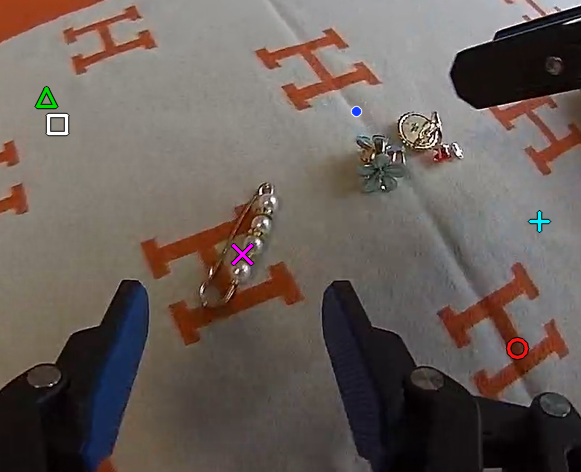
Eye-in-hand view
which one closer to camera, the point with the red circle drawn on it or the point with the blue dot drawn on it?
the point with the red circle drawn on it
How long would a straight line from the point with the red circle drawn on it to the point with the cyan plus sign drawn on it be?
59 mm
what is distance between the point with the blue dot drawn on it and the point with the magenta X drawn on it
85 mm
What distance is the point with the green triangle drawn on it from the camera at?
195 mm
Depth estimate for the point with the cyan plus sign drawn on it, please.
179 mm
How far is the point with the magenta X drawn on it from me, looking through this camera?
167 mm
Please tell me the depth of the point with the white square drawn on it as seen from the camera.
189 mm
